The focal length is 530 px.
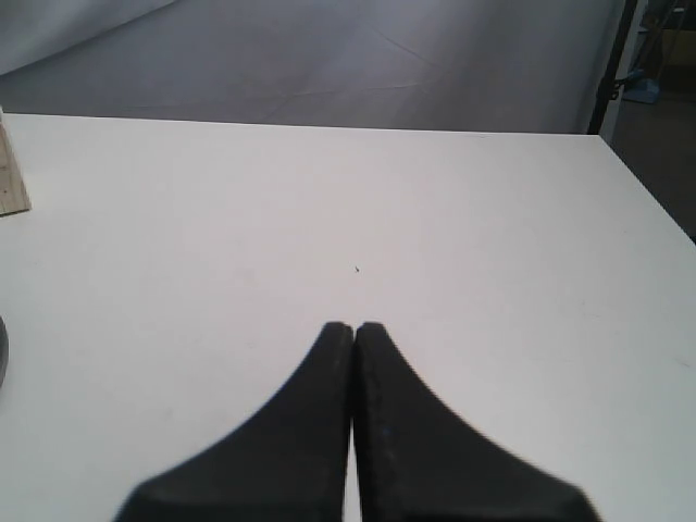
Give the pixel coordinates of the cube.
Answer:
[12,173]

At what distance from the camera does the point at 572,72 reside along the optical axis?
2.977ft

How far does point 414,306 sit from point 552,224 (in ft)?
0.585

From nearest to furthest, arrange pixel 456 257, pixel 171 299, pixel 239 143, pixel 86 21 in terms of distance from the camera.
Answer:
1. pixel 171 299
2. pixel 456 257
3. pixel 239 143
4. pixel 86 21

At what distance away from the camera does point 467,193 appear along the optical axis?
0.523m

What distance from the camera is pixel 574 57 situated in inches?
35.22

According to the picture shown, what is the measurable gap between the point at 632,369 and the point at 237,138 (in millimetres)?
431

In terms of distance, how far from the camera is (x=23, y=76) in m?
0.923

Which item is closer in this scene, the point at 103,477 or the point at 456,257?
the point at 103,477

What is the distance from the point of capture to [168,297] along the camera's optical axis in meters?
0.380

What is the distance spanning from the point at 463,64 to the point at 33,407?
2.640 feet

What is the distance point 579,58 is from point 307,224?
66.6 centimetres

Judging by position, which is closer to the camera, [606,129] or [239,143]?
[239,143]

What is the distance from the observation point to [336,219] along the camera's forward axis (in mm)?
475

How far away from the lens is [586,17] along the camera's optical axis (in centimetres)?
86.0

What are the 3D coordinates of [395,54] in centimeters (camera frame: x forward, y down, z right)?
(90.1, -30.9, 8.2)

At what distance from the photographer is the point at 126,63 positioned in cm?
93.2

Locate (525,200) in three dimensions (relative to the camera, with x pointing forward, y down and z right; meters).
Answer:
(0.517, -0.037, 0.172)
